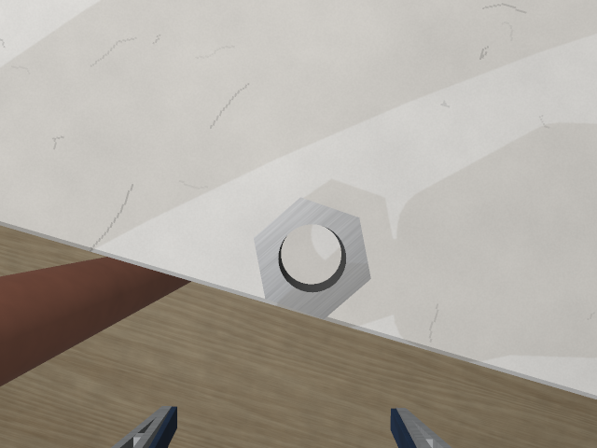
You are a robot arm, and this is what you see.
### need to line up on the nut, how much each way
right by 12 millimeters, up by 40 millimeters

### Left/right offset of the spot at (297, 14) with respect to the end effector?
right by 5 millimeters

### in the cam frame, jaws up or down toward the spot at (297, 14)
up

### what's the side-to-side gap from the fingers to the spot at (523, 148)
right by 96 millimeters

### How far in front of the tool tip does the nut sit along the tool axis, ignoring sideways offset?
12 millimeters

### Estimate the distance between the camera and the spot at (297, 14).
179 millimeters

### How should I move — left/right, up/down — so the gripper aims at the spot at (300, 77)?
right by 6 millimeters, up by 122 millimeters

